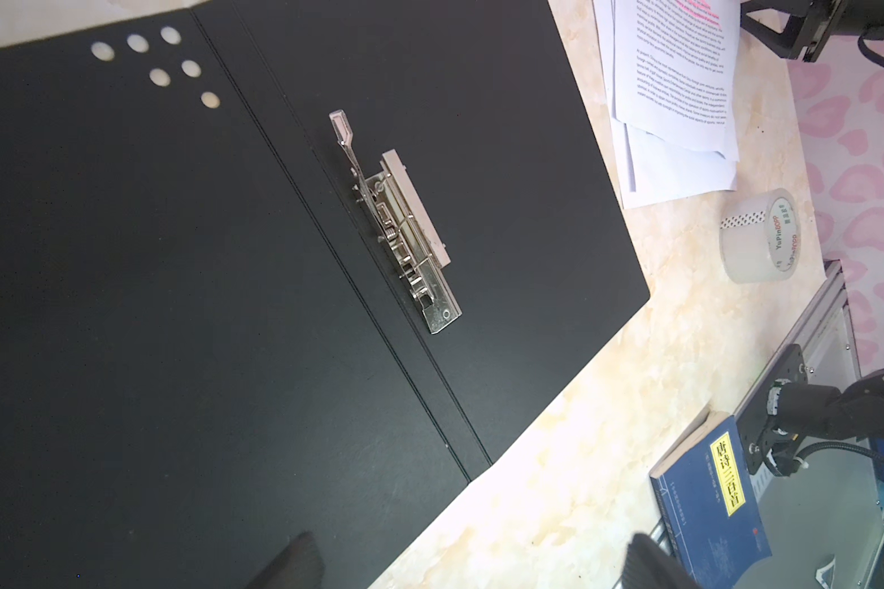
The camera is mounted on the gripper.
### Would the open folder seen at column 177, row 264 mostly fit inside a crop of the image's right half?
no

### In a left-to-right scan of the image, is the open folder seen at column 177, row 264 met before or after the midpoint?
before

